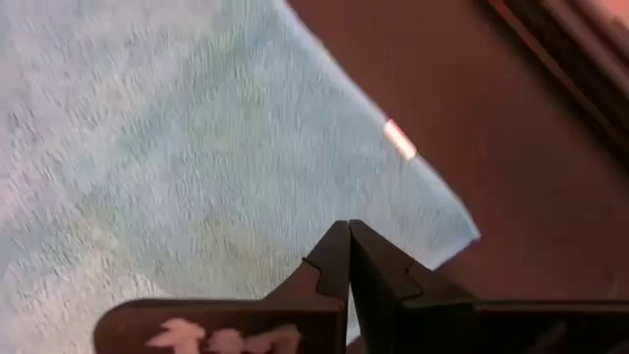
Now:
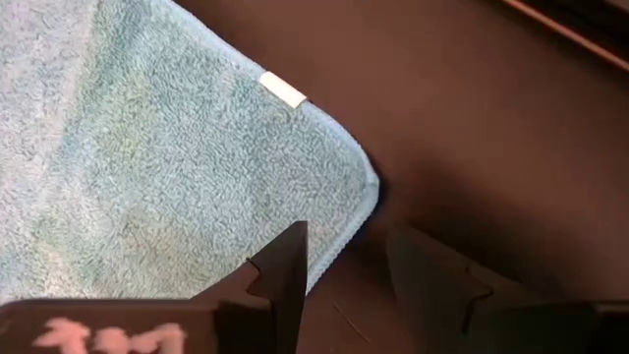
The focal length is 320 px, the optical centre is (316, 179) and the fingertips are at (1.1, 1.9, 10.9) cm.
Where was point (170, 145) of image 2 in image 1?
[274, 154]
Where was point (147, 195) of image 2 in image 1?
[238, 196]
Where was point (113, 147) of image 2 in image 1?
[207, 140]
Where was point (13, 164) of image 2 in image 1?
[65, 125]
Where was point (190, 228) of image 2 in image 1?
[280, 237]
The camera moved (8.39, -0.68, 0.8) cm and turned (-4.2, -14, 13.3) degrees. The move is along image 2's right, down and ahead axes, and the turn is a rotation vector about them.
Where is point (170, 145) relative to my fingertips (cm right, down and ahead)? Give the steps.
Match in image 1: (274, 154)
Lens distortion: small
Without the rotation = (274, 154) rotated by (4.2, 14, -13.3) degrees = (344, 132)
Shift in x = 344 - 170 = 174 px
Pixels from centre = 344 - 316 = 28 px
Depth = (focal length * move right - pixels from centre * move ahead) / shift = (320 * 8.39 - 28 * 0.8) / 174 = (2684.8 - 22.4) / 174 = 2662.4 / 174 = 15.3 cm
Right of the camera = (x - centre x) * depth / focal length = (170 - 316) * 15.3 / 320 = -7.0 cm
Down from the camera = (y - centre y) * depth / focal length = (145 - 179) * 15.3 / 320 = -1.6 cm
From the fingertips = (right, down, depth) - fingertips = (-7.0, -1.6, 15.3) - (1.1, 1.9, 10.9) = (-8.1, -3.5, 4.4) cm
Would the fingertips close on that exact spot? no
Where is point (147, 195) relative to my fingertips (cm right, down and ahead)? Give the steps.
Match in image 1: (238, 196)
Lens distortion: small
Without the rotation = (238, 196) rotated by (4.2, 14, -13.3) degrees = (320, 181)
Shift in x = 320 - 147 = 173 px
Pixels from centre = 320 - 316 = 4 px
Depth = (focal length * move right - pixels from centre * move ahead) / shift = (320 * 8.39 - 4 * 0.8) / 173 = (2684.8 - 3.2) / 173 = 2681.6 / 173 = 15.5 cm
Right of the camera = (x - centre x) * depth / focal length = (147 - 316) * 15.5 / 320 = -8.2 cm
Down from the camera = (y - centre y) * depth / focal length = (195 - 179) * 15.5 / 320 = 0.8 cm
From the fingertips = (right, down, depth) - fingertips = (-8.2, 0.8, 15.5) - (1.1, 1.9, 10.9) = (-9.3, -1.1, 4.6) cm
Would the fingertips close on that exact spot? no
